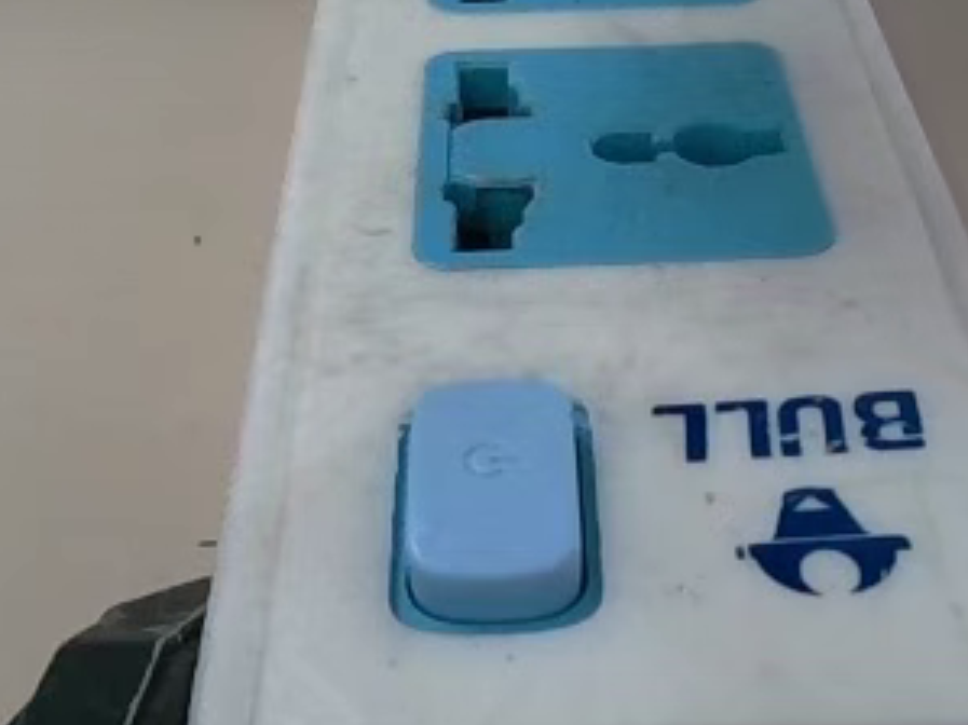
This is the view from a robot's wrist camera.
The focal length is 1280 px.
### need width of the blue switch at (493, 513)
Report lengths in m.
0.011 m

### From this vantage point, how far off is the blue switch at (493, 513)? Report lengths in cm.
7.4 cm

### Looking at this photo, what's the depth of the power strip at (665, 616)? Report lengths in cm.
7.3 cm

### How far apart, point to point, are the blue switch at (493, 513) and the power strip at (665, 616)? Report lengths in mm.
11 mm

